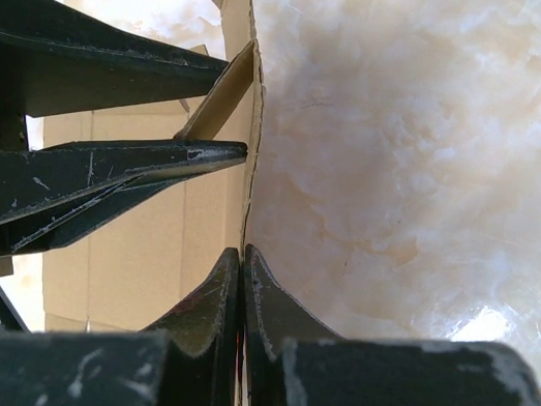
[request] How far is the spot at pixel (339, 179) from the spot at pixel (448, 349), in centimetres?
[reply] 24.2 centimetres
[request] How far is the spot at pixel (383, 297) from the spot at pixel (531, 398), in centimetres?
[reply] 23.9 centimetres
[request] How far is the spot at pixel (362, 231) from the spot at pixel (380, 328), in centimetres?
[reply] 6.3 centimetres
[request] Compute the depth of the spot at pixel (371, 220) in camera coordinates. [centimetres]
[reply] 26.5 centimetres
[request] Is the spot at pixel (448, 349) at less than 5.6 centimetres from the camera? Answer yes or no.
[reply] yes
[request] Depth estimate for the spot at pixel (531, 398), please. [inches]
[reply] 1.3 inches
